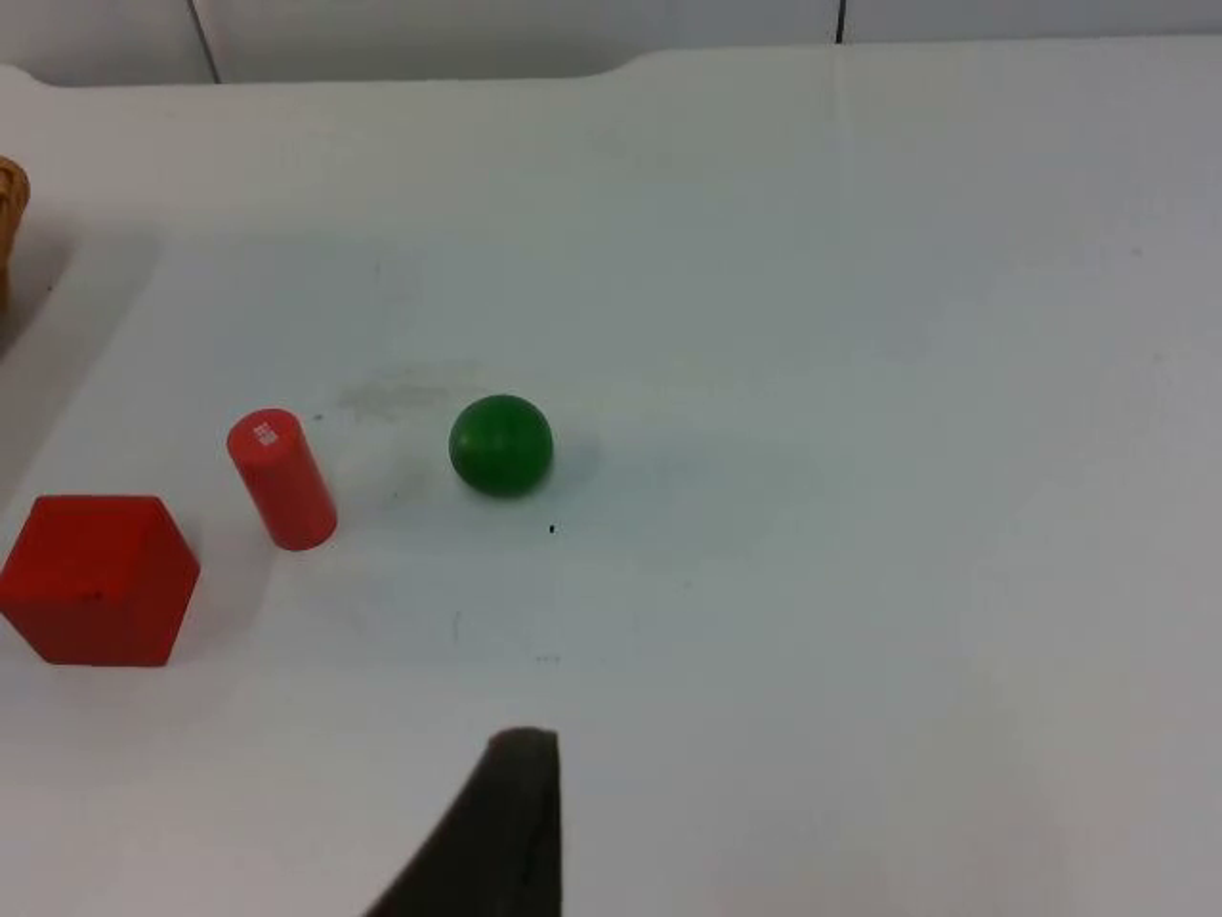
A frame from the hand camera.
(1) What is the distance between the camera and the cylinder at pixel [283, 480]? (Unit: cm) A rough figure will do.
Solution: 46 centimetres.
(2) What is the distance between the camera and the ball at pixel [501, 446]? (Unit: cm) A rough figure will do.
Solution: 48 centimetres.
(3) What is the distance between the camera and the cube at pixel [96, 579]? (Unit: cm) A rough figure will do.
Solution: 43 centimetres.
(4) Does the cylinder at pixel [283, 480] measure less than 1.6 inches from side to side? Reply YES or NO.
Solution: YES.
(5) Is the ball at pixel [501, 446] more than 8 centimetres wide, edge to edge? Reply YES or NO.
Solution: NO.
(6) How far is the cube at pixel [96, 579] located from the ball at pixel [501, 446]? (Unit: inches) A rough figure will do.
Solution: 6 inches.
